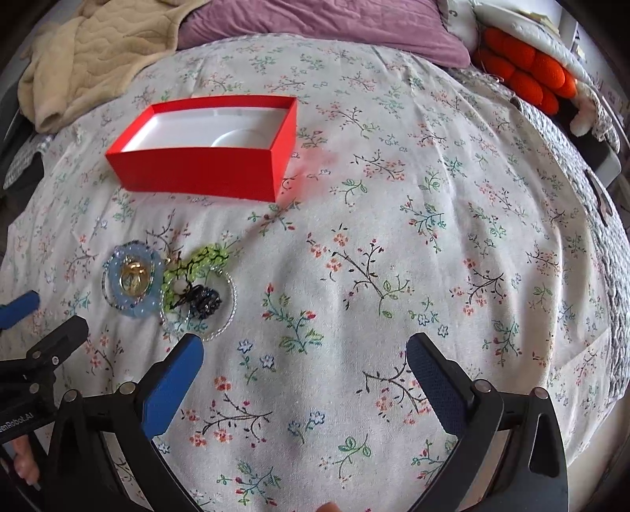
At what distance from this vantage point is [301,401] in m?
0.133

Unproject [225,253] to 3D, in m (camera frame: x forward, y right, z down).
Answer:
(0.180, -0.064, -0.010)

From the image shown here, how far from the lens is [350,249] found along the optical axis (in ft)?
0.586

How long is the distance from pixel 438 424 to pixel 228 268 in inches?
7.47

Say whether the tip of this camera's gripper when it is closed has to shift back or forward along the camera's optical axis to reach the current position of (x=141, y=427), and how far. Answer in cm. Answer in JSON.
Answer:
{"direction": "back", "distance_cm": 8.5}

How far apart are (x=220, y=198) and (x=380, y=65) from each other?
36.6 centimetres

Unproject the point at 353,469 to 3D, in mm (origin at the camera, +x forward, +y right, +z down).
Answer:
(112, 29, 129)

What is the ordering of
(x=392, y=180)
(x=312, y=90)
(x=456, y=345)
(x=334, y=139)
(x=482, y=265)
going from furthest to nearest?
(x=312, y=90), (x=334, y=139), (x=392, y=180), (x=482, y=265), (x=456, y=345)

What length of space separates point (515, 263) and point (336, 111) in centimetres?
26.9

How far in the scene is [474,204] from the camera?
8.14 inches

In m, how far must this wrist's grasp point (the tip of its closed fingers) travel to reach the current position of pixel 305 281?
0.048

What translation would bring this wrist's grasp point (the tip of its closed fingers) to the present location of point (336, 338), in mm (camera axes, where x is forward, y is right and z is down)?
(24, 17, 10)

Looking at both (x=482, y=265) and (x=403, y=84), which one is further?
(x=403, y=84)

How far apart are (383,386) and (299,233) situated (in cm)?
12.5

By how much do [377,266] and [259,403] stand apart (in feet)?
0.417

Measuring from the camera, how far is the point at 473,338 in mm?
149

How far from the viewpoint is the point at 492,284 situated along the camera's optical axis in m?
0.166

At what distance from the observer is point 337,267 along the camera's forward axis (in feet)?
0.570

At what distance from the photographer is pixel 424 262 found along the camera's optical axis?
0.178m

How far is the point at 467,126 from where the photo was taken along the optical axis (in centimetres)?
26.9

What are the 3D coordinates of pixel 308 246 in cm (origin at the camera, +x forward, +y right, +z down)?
(17.8, 0.0, -1.4)

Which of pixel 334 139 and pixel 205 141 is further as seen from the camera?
pixel 334 139

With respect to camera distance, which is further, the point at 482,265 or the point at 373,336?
the point at 482,265

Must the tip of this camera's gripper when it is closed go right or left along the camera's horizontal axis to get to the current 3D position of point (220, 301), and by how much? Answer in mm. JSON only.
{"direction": "left", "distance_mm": 64}

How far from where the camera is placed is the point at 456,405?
58mm

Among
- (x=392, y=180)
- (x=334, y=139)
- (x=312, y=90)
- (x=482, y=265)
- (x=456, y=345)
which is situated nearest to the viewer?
(x=456, y=345)
